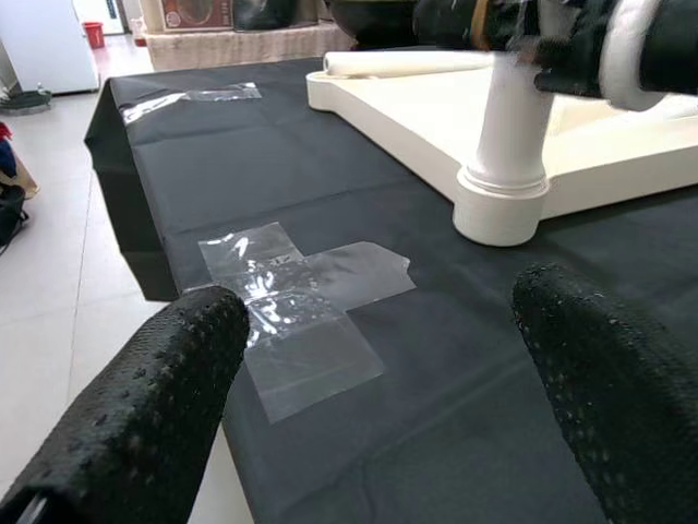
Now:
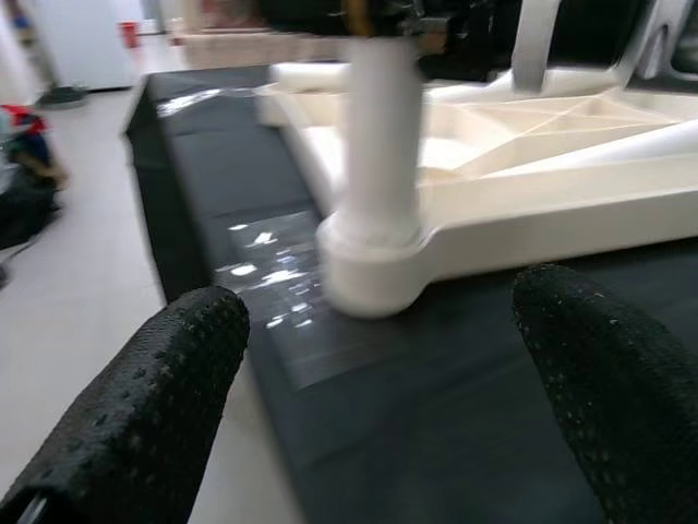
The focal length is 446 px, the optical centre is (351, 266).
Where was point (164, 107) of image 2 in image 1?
[127, 113]
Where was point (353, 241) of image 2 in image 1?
moved
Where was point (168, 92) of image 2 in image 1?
[131, 97]
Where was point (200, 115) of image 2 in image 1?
[165, 121]
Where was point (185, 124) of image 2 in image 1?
[149, 131]
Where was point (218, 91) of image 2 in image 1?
[183, 94]
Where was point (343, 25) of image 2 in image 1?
moved
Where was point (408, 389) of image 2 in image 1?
[391, 415]
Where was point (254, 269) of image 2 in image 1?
hidden
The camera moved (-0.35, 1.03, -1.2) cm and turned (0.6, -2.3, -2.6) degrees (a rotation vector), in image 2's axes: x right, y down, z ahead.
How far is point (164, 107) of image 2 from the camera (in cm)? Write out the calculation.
In image 1: (127, 113)
Lens distortion: small
With the camera's turn undone = (127, 113) rotated by (-0.6, 2.3, 2.6) degrees = (157, 112)
Disparity in x = 157 - 164 = -7 px, too small to triangulate
Depth by eye: about 55.4 cm
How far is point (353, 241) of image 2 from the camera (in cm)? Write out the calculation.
In image 1: it moved, so can't triangulate
Depth by eye: about 21.8 cm
